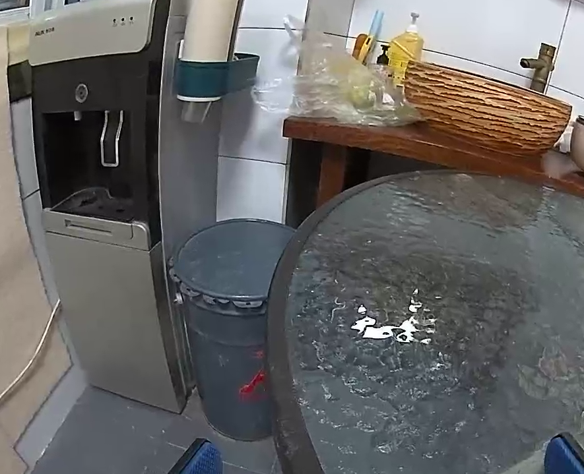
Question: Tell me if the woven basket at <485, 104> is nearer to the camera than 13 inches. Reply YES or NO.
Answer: NO

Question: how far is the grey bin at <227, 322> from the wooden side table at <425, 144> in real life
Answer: 19.3 inches

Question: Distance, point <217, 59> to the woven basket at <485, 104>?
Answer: 19.1 inches

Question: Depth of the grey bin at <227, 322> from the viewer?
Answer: 28.3 inches

